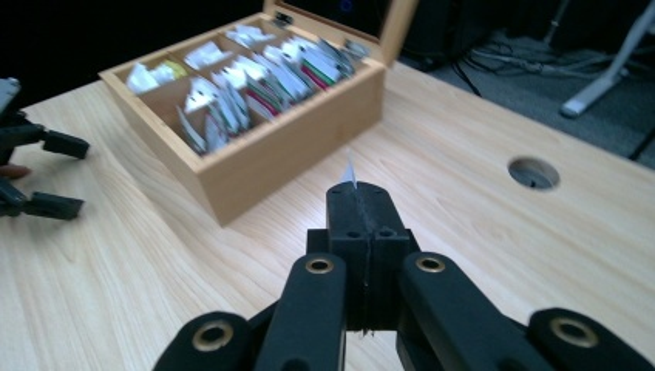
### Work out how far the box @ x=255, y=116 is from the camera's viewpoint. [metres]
Approx. 0.316 metres.

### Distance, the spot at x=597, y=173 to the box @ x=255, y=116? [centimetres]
Approx. 34.9 centimetres.

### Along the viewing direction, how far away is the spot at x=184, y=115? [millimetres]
Approx. 298 millimetres.

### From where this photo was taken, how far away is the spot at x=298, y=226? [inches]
Approx. 12.4 inches.

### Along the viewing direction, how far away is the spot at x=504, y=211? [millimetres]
Approx. 315 millimetres.

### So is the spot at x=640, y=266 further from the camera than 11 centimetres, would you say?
Yes.

